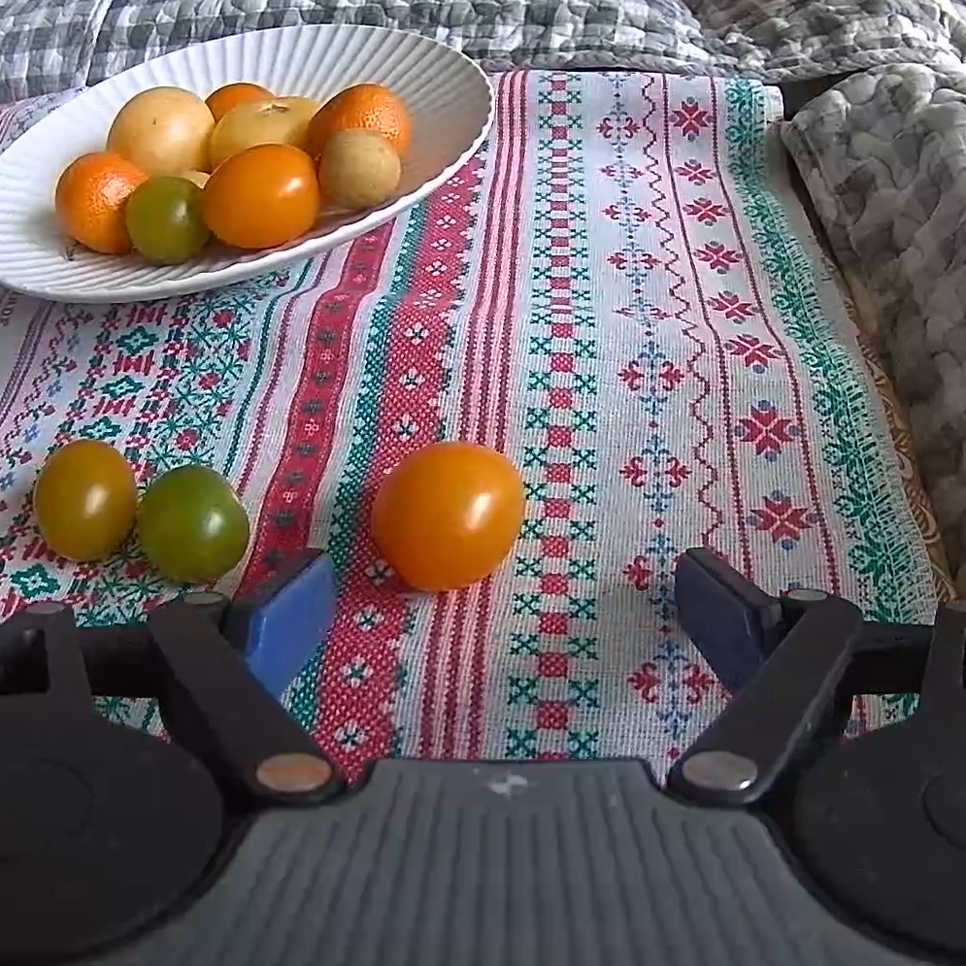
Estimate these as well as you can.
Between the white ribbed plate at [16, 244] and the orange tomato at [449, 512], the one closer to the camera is the orange tomato.
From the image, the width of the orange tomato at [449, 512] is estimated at 3.4 cm.
